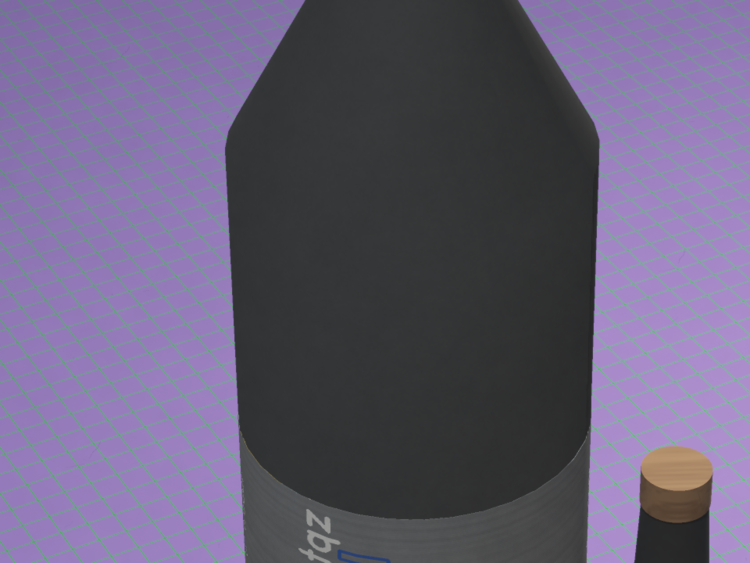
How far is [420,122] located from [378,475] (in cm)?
9.1

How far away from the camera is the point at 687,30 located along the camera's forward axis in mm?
2029

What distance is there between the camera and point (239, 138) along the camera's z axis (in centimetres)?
71.3

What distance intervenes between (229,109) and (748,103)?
12.99 inches

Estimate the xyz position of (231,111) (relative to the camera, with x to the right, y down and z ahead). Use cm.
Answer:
(-9.1, -10.8, 195.5)

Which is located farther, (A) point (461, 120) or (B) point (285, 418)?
(B) point (285, 418)

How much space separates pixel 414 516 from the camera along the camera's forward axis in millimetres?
729

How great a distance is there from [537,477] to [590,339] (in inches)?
1.40

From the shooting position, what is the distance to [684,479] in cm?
127.3

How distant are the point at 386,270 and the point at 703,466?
61.1 cm

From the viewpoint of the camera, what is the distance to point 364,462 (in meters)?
0.722

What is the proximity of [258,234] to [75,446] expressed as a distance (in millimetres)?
983

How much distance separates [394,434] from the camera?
0.715 m

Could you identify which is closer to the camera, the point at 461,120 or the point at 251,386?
the point at 461,120

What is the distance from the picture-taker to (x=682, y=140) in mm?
1919

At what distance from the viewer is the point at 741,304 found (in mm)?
1773

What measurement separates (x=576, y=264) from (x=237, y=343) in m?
0.087

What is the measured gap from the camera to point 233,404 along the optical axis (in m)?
1.702

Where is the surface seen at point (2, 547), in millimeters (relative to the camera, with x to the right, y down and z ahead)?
(-194, 139, 1604)

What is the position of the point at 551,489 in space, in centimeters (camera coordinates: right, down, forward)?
(4.3, 5.0, 74.3)
